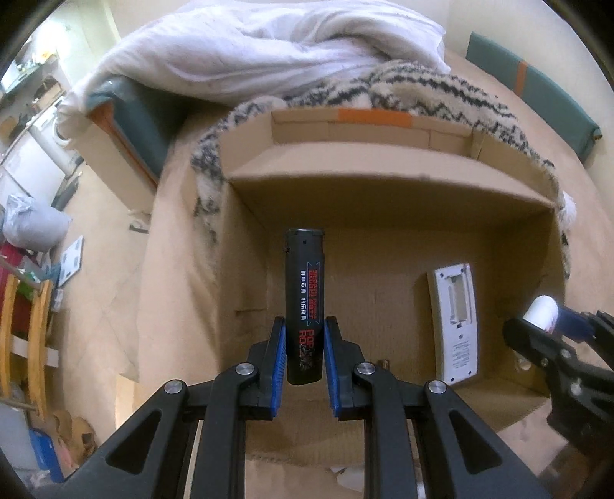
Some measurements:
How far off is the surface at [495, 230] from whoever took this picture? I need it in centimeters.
20.4 centimetres.

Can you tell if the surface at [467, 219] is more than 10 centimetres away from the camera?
Yes.

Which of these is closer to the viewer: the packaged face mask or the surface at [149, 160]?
I don't see the packaged face mask anywhere in the frame.

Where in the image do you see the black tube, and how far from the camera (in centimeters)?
[304, 303], 11.0 centimetres

